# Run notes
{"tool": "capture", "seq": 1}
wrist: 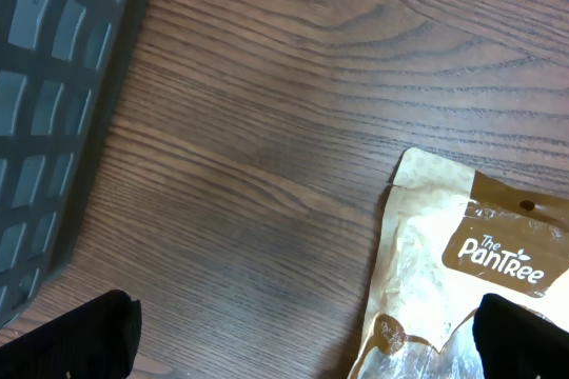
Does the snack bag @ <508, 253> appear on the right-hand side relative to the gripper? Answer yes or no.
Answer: Yes
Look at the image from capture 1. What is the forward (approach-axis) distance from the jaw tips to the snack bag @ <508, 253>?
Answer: 9.4 centimeters
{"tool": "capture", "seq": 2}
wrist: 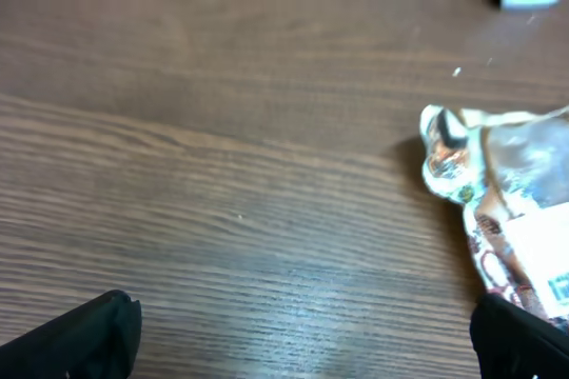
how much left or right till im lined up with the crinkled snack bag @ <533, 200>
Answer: 12.8 centimeters to the right
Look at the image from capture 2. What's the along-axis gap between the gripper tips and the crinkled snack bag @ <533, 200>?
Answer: 9.2 centimeters
